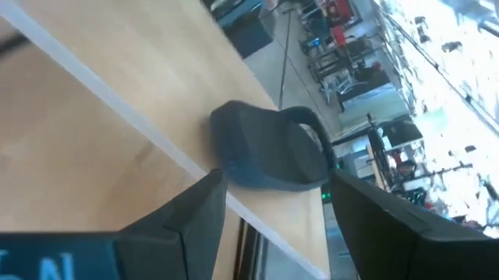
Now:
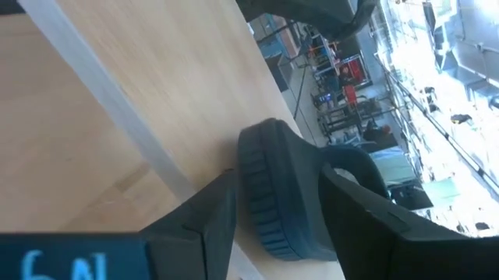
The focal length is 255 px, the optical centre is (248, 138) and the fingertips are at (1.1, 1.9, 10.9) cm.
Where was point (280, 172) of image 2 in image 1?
[239, 146]
